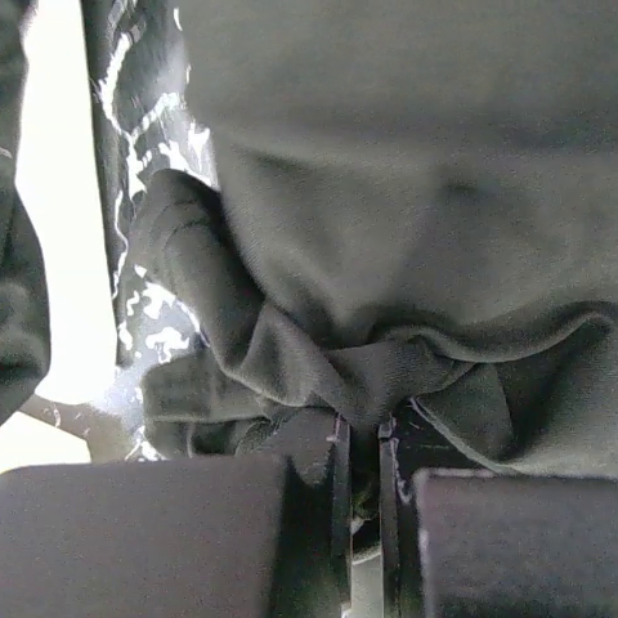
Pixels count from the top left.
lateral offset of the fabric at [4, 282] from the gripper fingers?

left by 12.1 centimeters

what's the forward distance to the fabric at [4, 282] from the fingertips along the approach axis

3.1 centimeters

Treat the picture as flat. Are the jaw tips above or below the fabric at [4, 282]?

below

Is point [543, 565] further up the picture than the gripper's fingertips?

no

